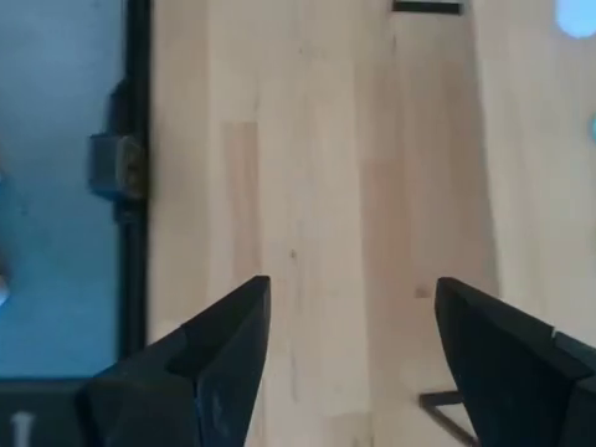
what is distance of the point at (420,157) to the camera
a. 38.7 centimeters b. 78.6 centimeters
a
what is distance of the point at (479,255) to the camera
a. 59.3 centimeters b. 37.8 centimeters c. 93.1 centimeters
b
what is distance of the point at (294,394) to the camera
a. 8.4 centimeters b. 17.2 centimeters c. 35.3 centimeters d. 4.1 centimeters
c
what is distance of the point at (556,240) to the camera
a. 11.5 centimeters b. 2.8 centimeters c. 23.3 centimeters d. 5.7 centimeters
c
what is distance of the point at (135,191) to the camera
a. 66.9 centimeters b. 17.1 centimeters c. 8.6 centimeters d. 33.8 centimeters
d
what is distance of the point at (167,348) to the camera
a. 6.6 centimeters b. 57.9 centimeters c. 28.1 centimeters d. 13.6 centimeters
a
